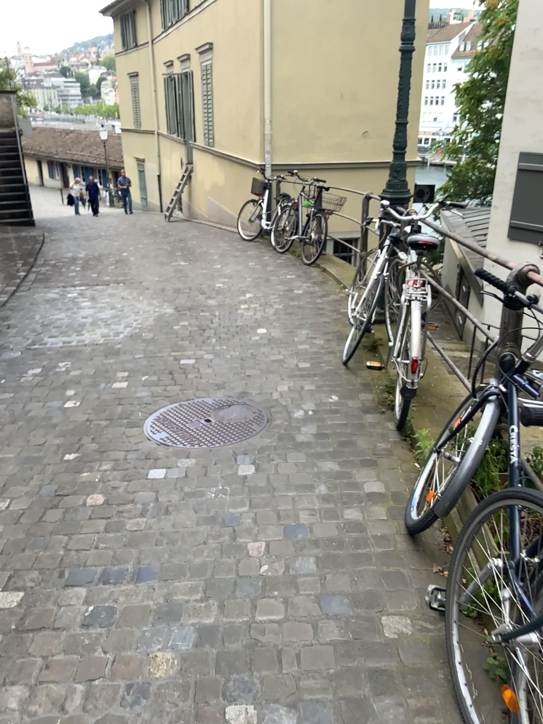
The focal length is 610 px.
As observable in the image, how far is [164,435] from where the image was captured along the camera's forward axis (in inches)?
127

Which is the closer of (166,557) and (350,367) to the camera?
(166,557)

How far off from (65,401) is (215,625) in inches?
86.8

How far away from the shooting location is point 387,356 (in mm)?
4188

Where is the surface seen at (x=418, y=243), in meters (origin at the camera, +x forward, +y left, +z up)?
(3.17, -0.78, 0.58)

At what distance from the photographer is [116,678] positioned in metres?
1.73

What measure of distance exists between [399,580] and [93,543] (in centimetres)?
116

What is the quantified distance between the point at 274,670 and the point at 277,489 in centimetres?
99

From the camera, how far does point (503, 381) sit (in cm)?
207

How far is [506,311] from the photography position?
6.94ft

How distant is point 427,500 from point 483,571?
1.50 ft

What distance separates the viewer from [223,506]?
101 inches

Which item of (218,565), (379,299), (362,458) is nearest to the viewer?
(218,565)

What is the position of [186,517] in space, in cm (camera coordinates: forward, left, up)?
(249, 34, -67)

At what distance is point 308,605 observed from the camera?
78.2 inches

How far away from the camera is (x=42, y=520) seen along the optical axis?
2.50 meters

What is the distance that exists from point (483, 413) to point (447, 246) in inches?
46.3

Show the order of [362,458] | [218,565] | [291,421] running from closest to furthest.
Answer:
1. [218,565]
2. [362,458]
3. [291,421]

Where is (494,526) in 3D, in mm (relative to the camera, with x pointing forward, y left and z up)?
(2139, -794, -608)

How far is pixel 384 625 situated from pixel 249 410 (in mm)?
1790

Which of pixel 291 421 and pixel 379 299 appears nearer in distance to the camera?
pixel 291 421

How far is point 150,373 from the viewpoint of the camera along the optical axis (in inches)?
164

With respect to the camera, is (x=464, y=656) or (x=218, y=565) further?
(x=218, y=565)
